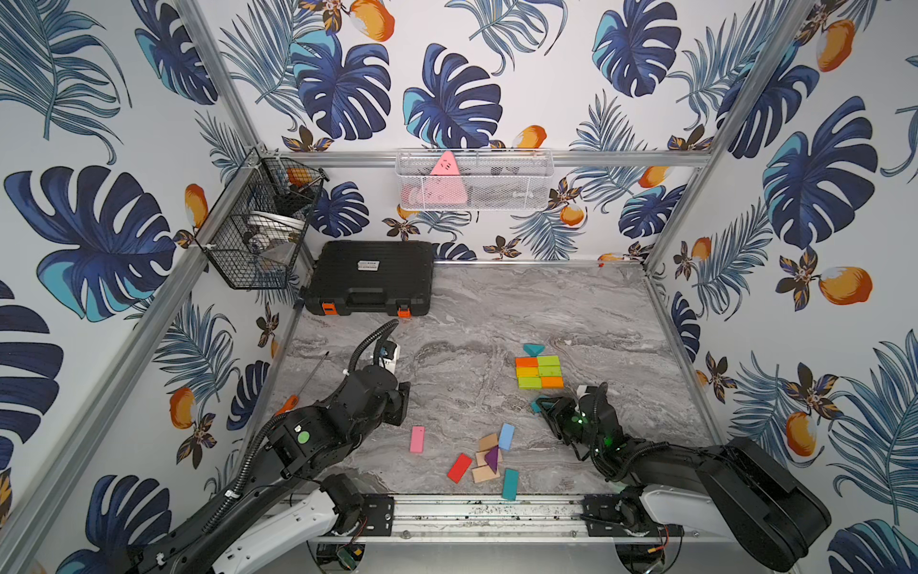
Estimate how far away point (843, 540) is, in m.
0.617
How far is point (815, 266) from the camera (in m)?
0.674
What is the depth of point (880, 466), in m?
0.560
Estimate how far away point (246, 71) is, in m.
0.802
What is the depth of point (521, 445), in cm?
85.9
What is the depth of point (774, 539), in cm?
40.9
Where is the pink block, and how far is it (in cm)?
(417, 442), 85.7 cm
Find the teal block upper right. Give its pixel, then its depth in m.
(532, 350), 0.997 m
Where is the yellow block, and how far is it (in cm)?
(522, 371), 97.2 cm
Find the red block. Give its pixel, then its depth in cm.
(459, 468), 82.5 cm
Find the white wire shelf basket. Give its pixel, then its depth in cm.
(433, 179), 93.2 cm
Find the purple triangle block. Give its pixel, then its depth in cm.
(491, 457), 80.8 cm
